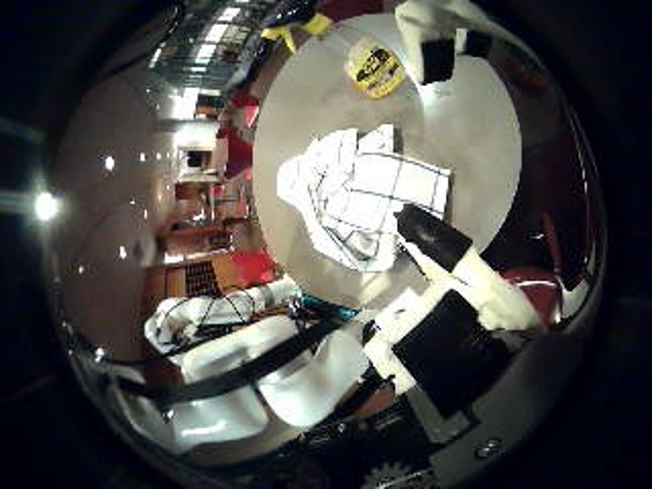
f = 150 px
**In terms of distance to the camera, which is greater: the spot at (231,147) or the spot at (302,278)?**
the spot at (231,147)

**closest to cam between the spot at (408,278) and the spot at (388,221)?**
the spot at (388,221)

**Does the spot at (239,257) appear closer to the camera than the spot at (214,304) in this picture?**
no

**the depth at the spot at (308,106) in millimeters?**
approx. 356 mm

